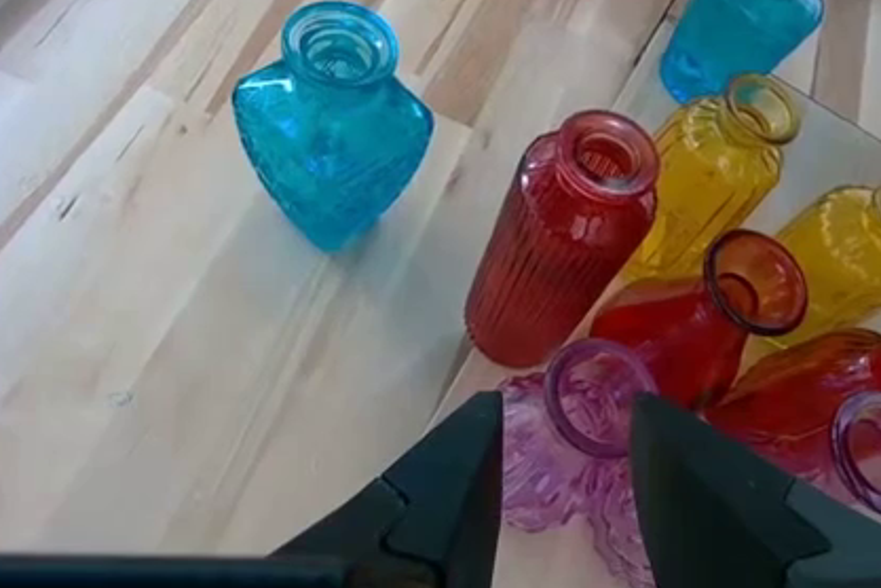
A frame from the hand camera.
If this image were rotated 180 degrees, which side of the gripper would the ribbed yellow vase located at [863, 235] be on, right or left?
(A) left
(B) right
(A) left
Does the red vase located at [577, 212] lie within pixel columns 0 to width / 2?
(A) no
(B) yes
(A) no
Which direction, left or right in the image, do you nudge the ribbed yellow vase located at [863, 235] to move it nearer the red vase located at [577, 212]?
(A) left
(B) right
(A) left
